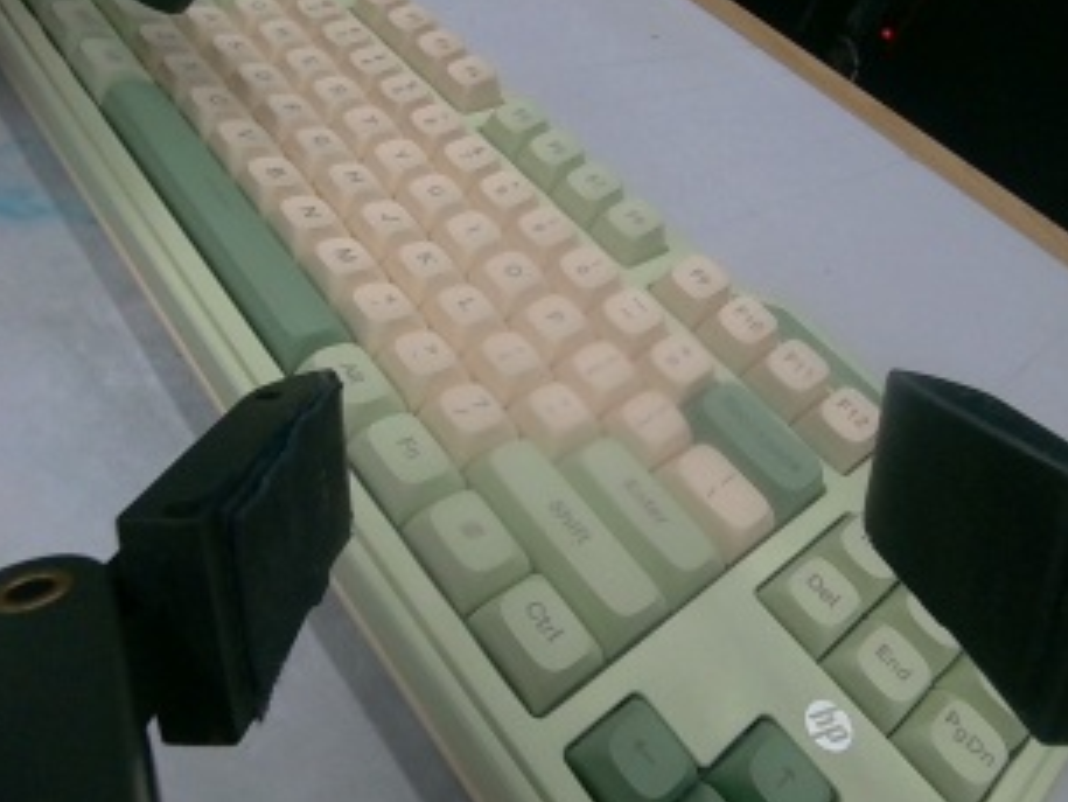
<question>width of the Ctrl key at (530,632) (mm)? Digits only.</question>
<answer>16</answer>
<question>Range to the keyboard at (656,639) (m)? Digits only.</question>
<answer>0.155</answer>
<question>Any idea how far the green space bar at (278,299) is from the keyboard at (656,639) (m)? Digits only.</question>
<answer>0.116</answer>
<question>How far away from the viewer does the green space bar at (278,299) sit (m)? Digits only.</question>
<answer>0.182</answer>
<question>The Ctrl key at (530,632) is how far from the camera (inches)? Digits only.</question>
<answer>5.7</answer>
